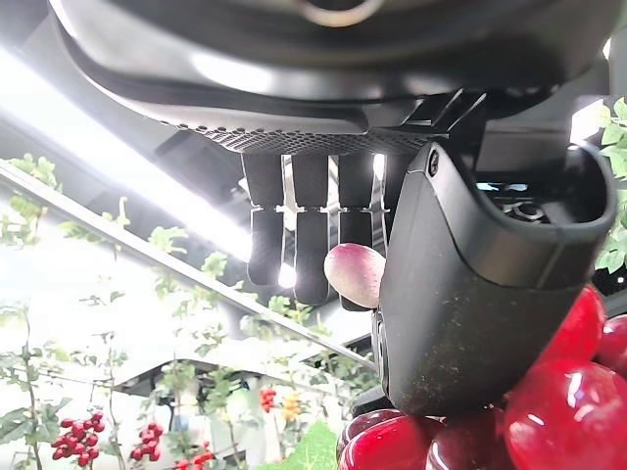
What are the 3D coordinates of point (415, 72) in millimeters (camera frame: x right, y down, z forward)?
(14, -28, 47)

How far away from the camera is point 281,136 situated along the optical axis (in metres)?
0.077

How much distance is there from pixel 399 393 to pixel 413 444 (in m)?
0.018

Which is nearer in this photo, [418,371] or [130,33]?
[130,33]

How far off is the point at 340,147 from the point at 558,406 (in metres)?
0.083

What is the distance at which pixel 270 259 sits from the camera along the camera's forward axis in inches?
6.34

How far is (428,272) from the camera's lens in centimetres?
5.8

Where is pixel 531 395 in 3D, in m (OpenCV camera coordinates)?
(0.045, 0.033, 0.065)

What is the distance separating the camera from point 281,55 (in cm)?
4.6

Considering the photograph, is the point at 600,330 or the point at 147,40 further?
the point at 600,330

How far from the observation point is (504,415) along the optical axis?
0.070 metres

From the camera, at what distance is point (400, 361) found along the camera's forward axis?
75 millimetres

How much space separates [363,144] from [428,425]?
8.3 cm

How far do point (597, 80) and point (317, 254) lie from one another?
12.3 centimetres

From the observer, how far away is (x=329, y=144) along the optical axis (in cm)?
8.7

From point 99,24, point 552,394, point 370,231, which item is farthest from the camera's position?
point 370,231

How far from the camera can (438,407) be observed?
0.076m

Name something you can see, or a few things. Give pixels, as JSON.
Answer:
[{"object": "red grapes", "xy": [558, 392]}]
